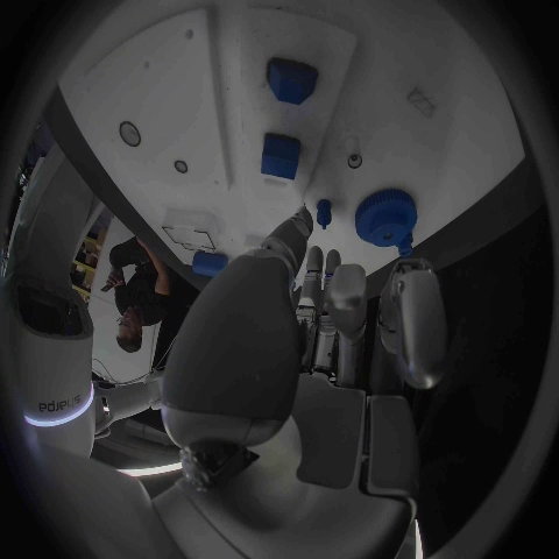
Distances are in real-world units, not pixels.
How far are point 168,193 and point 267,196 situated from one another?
0.119 meters

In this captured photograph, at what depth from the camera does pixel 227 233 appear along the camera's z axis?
0.678ft

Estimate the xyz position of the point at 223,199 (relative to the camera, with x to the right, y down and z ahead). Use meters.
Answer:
(-0.062, -0.068, 0.150)

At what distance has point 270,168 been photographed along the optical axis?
0.086 meters

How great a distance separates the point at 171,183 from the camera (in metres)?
0.120

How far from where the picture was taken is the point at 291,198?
0.130 metres

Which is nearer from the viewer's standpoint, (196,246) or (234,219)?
(234,219)

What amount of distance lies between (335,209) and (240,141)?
0.100 m

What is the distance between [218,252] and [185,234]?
85mm

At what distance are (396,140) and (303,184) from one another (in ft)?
0.248

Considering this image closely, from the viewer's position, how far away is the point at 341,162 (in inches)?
3.99

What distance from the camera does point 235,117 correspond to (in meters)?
0.080

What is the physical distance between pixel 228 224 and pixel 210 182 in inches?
2.73

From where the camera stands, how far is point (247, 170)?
0.356 ft

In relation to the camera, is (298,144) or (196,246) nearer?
(298,144)

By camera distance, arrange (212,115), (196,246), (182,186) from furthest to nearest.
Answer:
(196,246)
(182,186)
(212,115)

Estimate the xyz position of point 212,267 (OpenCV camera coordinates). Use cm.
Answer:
(-12.0, -1.8, 25.7)

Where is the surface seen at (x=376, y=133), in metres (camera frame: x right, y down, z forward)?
(0.062, -0.077, 0.075)

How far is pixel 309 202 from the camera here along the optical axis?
0.468ft

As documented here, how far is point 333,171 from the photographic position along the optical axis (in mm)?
110

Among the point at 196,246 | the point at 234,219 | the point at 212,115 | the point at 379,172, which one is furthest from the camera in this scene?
the point at 196,246

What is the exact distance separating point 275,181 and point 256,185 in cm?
1.7

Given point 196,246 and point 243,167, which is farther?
point 196,246
